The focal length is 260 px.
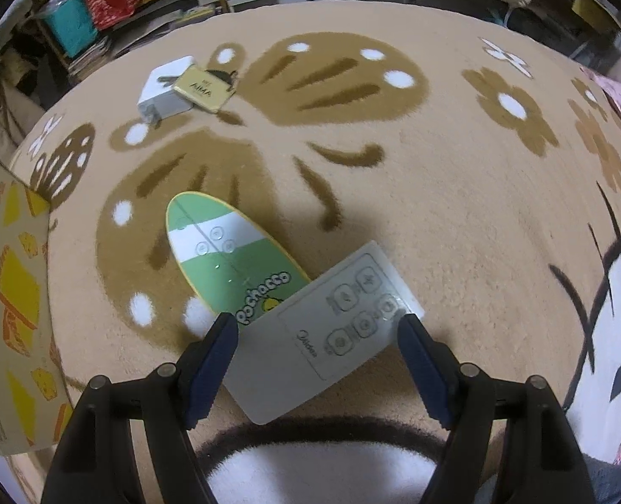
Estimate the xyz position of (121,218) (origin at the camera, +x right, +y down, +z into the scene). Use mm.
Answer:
(-145, -25, 162)

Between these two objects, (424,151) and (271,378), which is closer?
(271,378)

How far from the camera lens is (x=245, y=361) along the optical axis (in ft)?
0.419

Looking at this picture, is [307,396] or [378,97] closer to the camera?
[307,396]

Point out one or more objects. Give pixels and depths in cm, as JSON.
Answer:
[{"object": "grey remote", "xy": [325, 334], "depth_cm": 13.0}, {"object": "green board", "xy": [230, 256], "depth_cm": 14.8}, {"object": "carpet", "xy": [446, 188], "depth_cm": 15.5}]

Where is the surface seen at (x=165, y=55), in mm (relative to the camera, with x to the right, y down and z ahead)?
(-191, -254, 229)

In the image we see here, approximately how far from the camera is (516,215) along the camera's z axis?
147 mm

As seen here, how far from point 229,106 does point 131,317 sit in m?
0.177

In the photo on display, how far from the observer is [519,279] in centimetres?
13.5

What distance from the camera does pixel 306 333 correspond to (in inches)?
5.13

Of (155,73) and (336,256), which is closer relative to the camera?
(336,256)

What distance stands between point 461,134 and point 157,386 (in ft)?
0.778

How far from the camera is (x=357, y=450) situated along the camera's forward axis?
11.7 centimetres

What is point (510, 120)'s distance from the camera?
16.9 centimetres

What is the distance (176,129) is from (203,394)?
0.204 m

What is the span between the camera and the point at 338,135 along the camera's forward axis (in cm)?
17.0

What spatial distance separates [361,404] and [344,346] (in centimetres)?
3.8

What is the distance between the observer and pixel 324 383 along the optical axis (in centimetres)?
12.5
